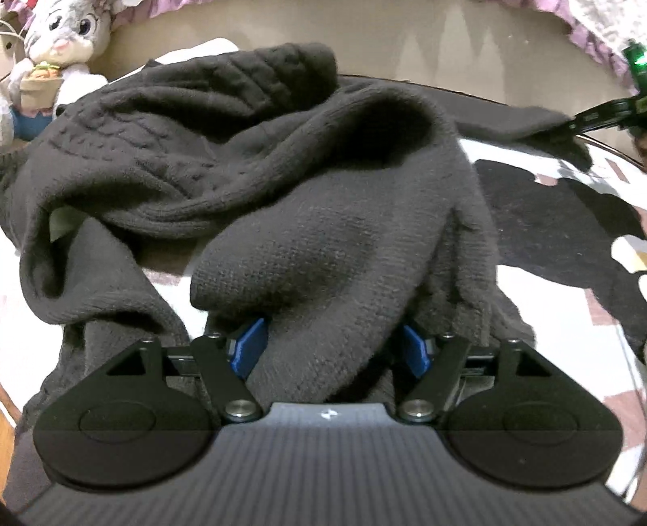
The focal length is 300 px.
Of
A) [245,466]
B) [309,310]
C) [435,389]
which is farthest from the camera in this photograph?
[309,310]

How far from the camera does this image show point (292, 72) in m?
0.226

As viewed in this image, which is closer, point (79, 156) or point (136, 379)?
point (136, 379)

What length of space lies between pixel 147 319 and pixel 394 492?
140mm

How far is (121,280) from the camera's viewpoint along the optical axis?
137 mm

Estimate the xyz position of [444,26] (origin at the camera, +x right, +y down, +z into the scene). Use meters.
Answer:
(0.177, -0.338, 0.322)

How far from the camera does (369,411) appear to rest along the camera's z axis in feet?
0.210

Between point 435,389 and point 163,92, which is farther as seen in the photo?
point 163,92

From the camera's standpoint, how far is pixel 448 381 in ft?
0.233

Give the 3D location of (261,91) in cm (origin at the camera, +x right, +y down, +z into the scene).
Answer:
(-5.5, -14.4, 23.2)

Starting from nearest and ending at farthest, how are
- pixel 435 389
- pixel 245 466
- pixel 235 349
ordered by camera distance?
pixel 245 466 → pixel 435 389 → pixel 235 349

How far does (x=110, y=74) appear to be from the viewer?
459 mm

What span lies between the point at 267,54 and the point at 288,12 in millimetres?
229

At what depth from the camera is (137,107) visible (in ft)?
0.643

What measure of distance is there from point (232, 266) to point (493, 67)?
489 millimetres

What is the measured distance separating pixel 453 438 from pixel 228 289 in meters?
0.095

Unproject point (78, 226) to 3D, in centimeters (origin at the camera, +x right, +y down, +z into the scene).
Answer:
(-17.8, -2.2, 16.4)

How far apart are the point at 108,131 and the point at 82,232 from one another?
0.085 meters

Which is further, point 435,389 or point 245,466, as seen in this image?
point 435,389

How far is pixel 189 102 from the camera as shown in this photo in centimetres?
21.3

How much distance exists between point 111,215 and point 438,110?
0.213 m

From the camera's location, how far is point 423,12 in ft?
1.021

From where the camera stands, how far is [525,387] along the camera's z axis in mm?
61
